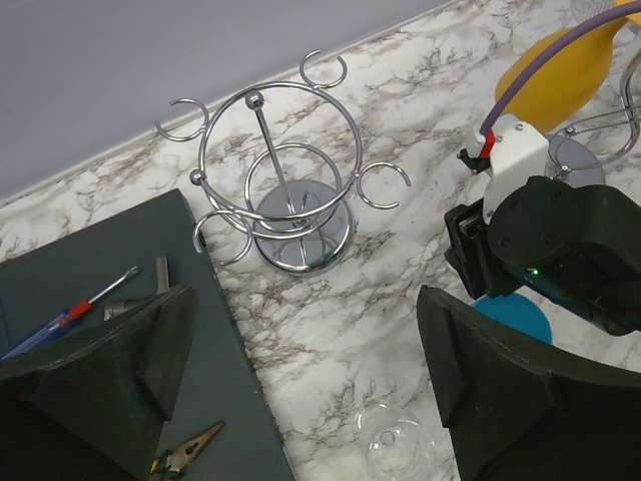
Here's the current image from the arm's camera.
distance from camera to the surface at column 246, row 204 = 58.9 centimeters
distance from camera to the surface at column 357, row 99 = 64.9 centimeters
distance from camera to the surface at column 544, row 69 = 36.0 centimeters
distance from camera to the surface at column 421, row 19 = 69.8 centimeters
distance from camera to the surface at column 20, row 116 = 52.1 centimeters
distance from camera to the surface at column 16, row 427 = 6.3 centimeters
the surface at column 20, row 116–the surface at column 246, row 204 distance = 32.0 centimeters
distance from camera to the surface at column 72, row 433 = 7.7 centimeters
